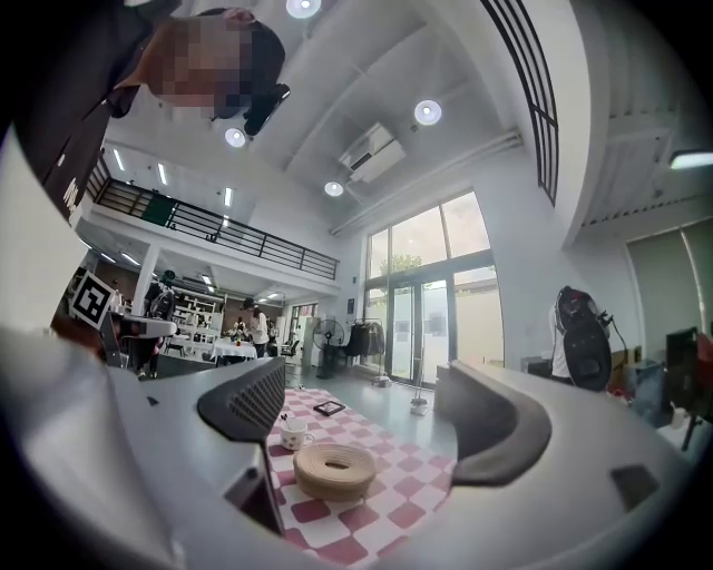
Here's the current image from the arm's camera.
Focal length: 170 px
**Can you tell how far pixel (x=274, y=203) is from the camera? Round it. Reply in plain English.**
It's 16 feet away.

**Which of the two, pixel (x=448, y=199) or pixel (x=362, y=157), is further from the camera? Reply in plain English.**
It would be pixel (x=448, y=199).

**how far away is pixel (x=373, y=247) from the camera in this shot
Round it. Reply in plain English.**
Somewhere near 18 feet.

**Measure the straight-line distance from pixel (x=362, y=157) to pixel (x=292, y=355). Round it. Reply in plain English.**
Roughly 21 feet.

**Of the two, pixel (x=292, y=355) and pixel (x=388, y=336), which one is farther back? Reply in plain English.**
That would be pixel (x=292, y=355).

